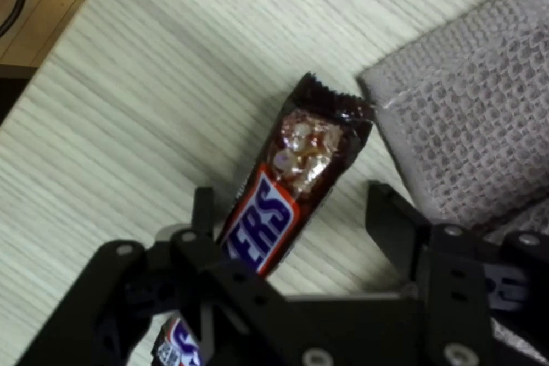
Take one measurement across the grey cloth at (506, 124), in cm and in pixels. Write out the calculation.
Real size ≈ 8.0 cm
Edges: (457, 19), (542, 199)
Size in the image = sqrt((542 - 457)^2 + (199 - 19)^2) = 199 px
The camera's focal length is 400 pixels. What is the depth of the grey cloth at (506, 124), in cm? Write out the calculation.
Distance from the camera = focal length * real size / size in the image = 400 * 8.0 / 199 = 16.1 cm
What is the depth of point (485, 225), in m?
0.164
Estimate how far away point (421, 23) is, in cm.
15.2
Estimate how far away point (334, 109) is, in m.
0.140
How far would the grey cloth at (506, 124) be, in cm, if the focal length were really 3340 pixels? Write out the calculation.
Distance from the camera = focal length * real size / size in the image = 3340 * 8.0 / 199 = 134.3 cm
